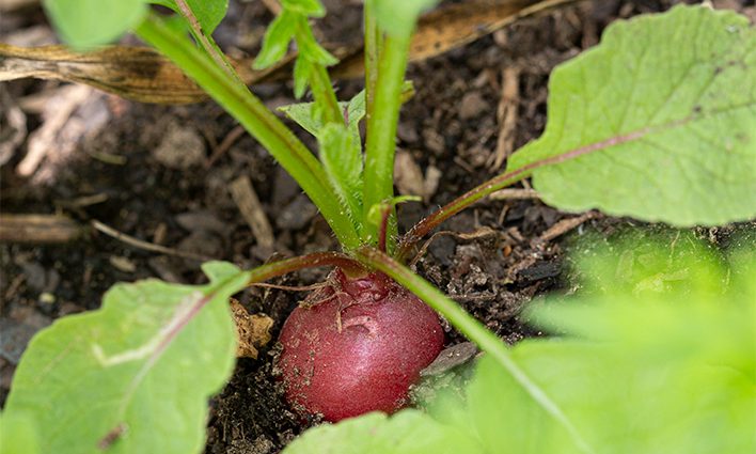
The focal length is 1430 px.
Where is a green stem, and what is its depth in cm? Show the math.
Position in the image: (253, 123)
Endpoints: (148, 16), (358, 245)
Span in pixels = √((358 − 148)² + (245 − 16)²) = 311 px
True span ≈ 5.1 cm
Depth = focal length × true span ÷ span in pixels = 1430 × 5.1 ÷ 311 = 23.5 cm
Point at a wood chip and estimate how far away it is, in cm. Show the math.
Position in the image: (506, 116)
Endpoints: (498, 169), (514, 66)
Span in pixels = √((514 − 498)² + (169 − 66)²) = 104 px
True span ≈ 2.3 cm
Depth = focal length × true span ÷ span in pixels = 1430 × 2.3 ÷ 104 = 31.6 cm
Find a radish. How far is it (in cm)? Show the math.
Position in the image: (357, 346)
Endpoints: (284, 387), (429, 308)
Span in pixels = √((429 − 284)² + (387 − 308)²) = 165 px
True span ≈ 2.9 cm
Depth = focal length × true span ÷ span in pixels = 1430 × 2.9 ÷ 165 = 25.1 cm
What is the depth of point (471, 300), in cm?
26.6
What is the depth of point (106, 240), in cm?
32.5
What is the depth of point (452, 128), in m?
0.321
